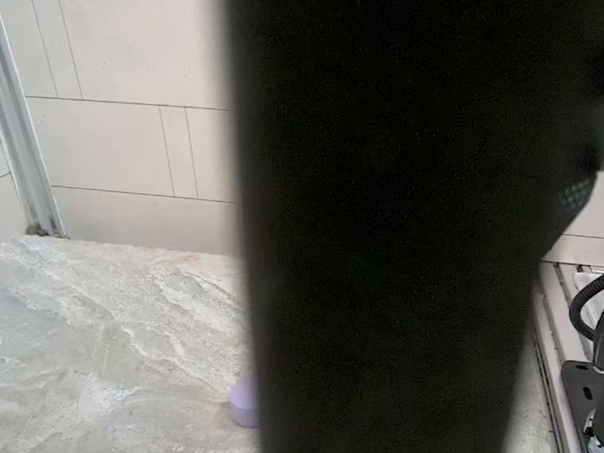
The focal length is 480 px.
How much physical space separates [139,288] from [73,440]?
0.748 ft

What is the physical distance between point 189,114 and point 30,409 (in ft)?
1.301

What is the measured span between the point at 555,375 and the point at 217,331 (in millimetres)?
354

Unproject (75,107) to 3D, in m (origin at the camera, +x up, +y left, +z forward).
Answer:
(0.149, 0.308, 0.742)

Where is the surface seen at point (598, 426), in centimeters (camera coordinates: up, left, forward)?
(-14.9, -23.6, 33.8)

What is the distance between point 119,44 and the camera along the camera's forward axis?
2.260 ft

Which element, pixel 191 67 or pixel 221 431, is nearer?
pixel 221 431

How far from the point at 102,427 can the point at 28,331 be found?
0.605 ft

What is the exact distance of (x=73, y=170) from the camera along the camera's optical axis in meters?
0.785

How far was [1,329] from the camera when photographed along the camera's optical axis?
555 mm

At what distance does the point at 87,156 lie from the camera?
0.768 meters

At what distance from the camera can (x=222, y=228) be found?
761mm

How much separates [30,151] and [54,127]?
0.177ft

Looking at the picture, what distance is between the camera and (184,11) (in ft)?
2.130

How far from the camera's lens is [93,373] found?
19.00 inches

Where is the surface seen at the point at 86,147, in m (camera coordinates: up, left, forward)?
(0.100, 0.305, 0.763)

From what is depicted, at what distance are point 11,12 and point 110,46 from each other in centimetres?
13.0

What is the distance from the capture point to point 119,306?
0.581m

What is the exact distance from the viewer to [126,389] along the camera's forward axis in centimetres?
46.0
